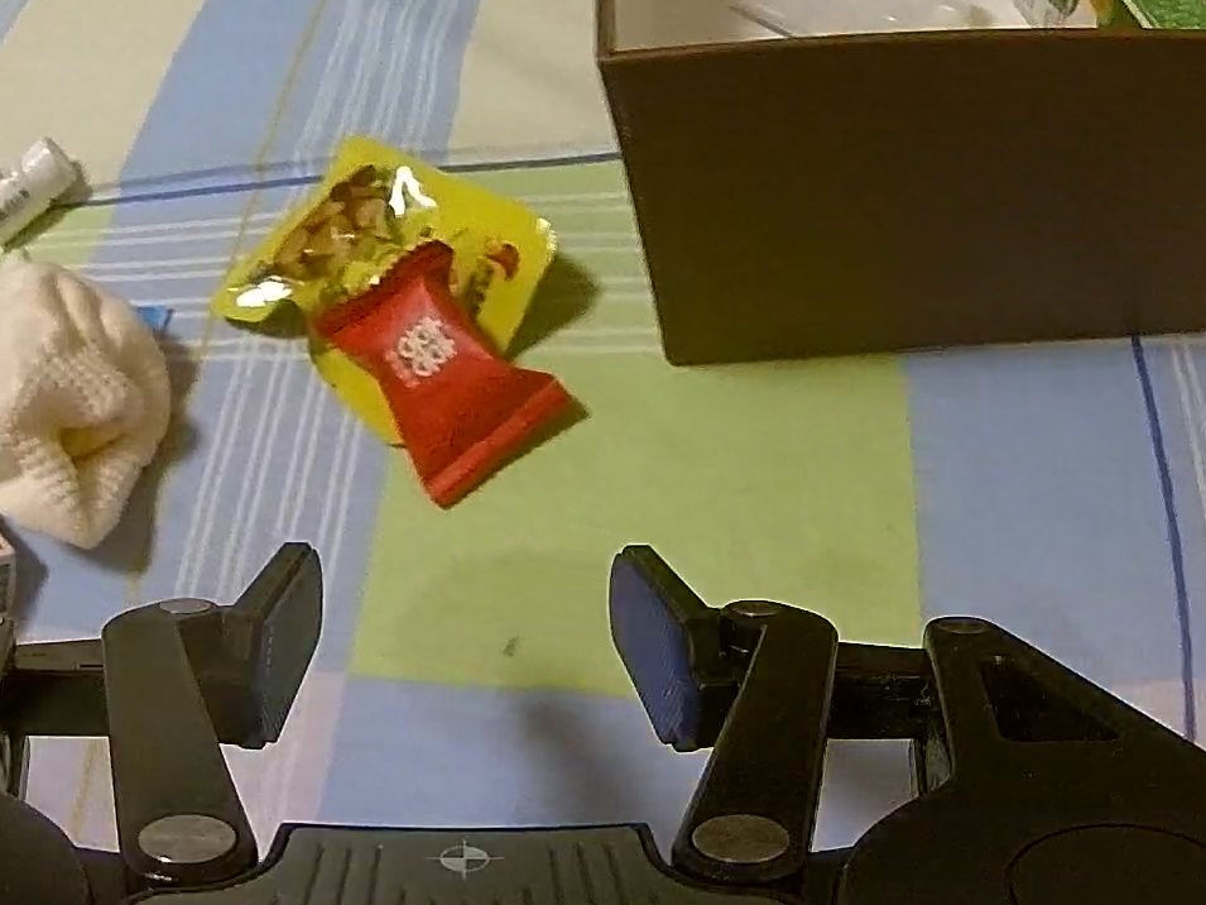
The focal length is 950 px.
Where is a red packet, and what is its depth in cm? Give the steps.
Location: (467, 410)
Endpoints: (381, 279), (508, 457)
Span in the image = √((508 - 381)² + (457 - 279)²) = 219 px
Physical span ≈ 6.2 cm
Distance from the camera = focal length · physical span / span in the image = 950 · 6.2 / 219 = 26.9 cm
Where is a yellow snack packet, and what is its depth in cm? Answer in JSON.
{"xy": [376, 199], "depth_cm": 30.9}
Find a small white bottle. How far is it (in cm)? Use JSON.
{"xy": [11, 199], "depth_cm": 36.5}
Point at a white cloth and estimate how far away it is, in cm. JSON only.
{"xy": [68, 392], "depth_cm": 26.2}
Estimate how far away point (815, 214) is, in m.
0.199
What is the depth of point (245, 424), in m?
0.295
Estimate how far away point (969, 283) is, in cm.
21.4
